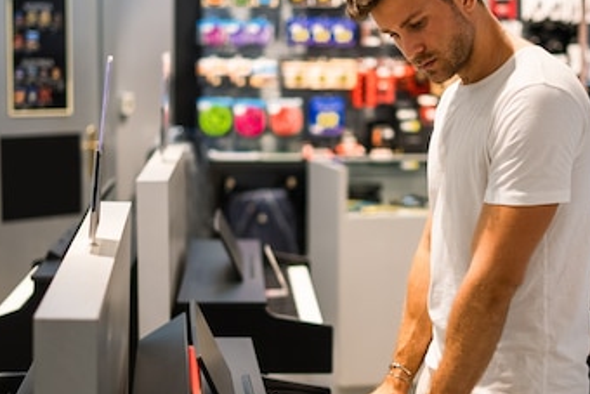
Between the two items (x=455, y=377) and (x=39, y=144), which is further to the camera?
(x=39, y=144)

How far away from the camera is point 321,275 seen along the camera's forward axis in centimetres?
635

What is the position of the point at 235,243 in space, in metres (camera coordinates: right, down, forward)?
(-0.22, 0.17, 4.82)

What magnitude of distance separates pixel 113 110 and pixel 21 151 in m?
0.80

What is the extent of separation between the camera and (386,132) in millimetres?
7720

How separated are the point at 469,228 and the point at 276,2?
5.70 meters

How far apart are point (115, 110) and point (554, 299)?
19.0 ft

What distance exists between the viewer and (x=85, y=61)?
753cm

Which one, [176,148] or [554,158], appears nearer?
[554,158]

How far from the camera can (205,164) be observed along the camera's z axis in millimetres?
7949

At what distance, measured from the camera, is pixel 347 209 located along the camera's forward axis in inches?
248

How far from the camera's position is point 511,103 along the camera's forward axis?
6.91 ft

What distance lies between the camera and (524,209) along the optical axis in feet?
6.77

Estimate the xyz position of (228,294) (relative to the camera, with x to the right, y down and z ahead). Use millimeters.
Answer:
(-220, 320, 4313)

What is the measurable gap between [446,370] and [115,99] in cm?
582

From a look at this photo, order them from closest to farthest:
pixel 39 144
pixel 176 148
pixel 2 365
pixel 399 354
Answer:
pixel 399 354
pixel 2 365
pixel 176 148
pixel 39 144

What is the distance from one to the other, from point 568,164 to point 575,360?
350 mm

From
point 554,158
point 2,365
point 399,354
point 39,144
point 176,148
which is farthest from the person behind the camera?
point 39,144

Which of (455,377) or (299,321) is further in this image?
(299,321)

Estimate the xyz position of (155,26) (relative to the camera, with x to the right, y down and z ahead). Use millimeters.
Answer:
(-835, -1018, 7860)

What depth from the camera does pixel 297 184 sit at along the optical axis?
7964 millimetres

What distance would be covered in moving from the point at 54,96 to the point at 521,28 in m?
2.78

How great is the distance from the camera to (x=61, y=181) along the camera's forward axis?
289 inches
